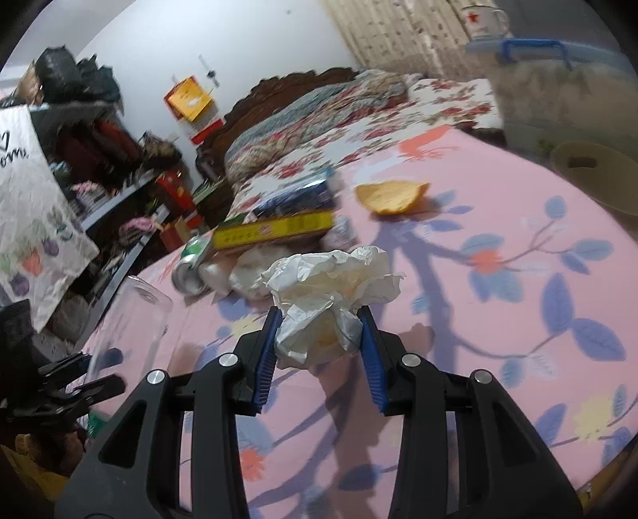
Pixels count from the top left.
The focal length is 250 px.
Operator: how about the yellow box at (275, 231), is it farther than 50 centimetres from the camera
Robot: No
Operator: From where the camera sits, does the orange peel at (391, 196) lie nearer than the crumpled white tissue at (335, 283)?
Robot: No
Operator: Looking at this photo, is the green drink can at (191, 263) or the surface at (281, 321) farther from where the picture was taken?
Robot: The green drink can at (191, 263)
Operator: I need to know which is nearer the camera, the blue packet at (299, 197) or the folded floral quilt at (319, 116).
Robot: The blue packet
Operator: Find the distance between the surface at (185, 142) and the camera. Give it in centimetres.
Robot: 198.8 centimetres
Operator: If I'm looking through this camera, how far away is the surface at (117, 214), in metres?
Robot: 1.346 metres
